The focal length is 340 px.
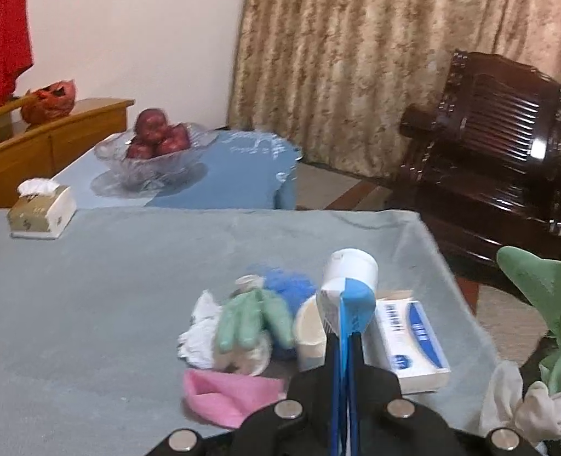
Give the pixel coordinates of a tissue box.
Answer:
(41, 213)

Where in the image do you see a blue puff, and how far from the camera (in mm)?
[288, 284], 339 mm

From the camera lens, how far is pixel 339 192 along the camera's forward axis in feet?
6.421

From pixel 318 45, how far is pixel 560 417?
7.741ft

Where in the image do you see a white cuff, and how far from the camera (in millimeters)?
(537,408), 88 millimeters

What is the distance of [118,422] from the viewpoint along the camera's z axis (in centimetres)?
23.3

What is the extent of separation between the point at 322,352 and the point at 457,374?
6.26 inches

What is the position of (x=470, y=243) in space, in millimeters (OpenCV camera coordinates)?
(758, 49, 1196)

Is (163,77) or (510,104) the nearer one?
(510,104)

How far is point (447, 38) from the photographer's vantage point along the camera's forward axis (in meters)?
1.582

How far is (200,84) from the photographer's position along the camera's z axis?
2196mm

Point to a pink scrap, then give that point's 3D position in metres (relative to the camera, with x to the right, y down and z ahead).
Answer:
[230,394], at (-0.042, 0.123, 0.231)

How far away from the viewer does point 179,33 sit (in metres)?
1.841

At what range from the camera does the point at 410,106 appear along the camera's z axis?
3.953 feet

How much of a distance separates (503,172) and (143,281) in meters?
1.746

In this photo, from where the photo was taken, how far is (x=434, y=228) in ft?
4.163

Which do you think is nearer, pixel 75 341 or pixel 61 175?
pixel 75 341

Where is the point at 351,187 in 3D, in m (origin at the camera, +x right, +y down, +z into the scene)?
(0.431, -0.250, 2.020)

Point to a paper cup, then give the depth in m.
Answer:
(310,331), 0.242 m

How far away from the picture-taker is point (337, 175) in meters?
2.202

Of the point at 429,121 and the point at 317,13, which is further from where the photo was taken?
the point at 317,13
